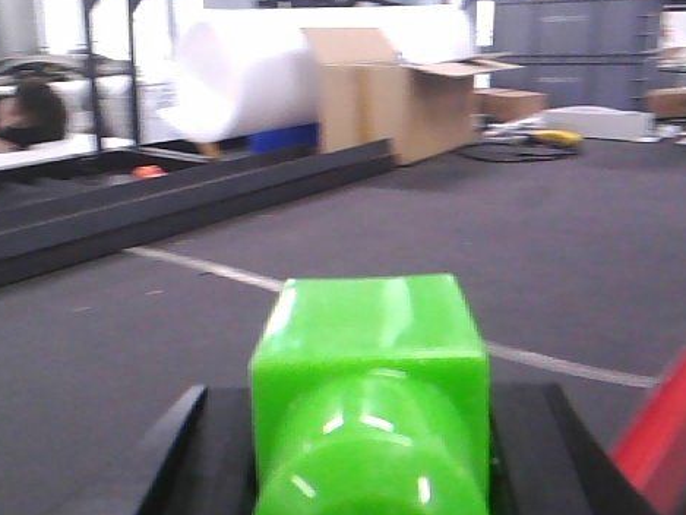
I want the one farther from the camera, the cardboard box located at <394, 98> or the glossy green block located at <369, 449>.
The cardboard box, it's more distant.
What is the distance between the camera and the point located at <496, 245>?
Close to 1.26 m.
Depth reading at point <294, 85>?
2.05 m or so.
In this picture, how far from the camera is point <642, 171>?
About 1.75 m.
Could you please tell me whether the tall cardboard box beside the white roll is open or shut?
Open, with its flaps out
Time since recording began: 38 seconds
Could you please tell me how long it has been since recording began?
It has been 38 seconds since recording began.
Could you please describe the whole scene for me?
A shiny green object with a square top and a rounded front sits between dark gripper fingers in the foreground, above a dark floor with a pale line across it. In the background are cardboard boxes, a large white roll, a low black frame and some cables. Part of a person's head can be seen at the left, and something red is at the lower right edge.
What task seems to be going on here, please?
Gripping a shiny green object
